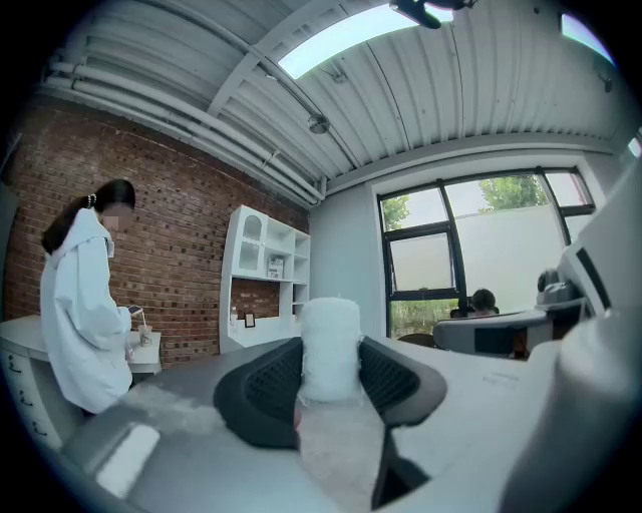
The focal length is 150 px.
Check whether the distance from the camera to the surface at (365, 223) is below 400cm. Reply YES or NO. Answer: YES
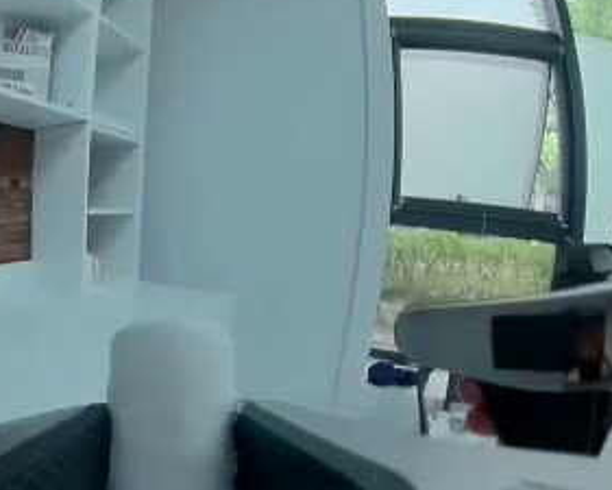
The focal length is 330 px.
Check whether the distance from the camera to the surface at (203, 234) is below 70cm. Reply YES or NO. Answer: NO
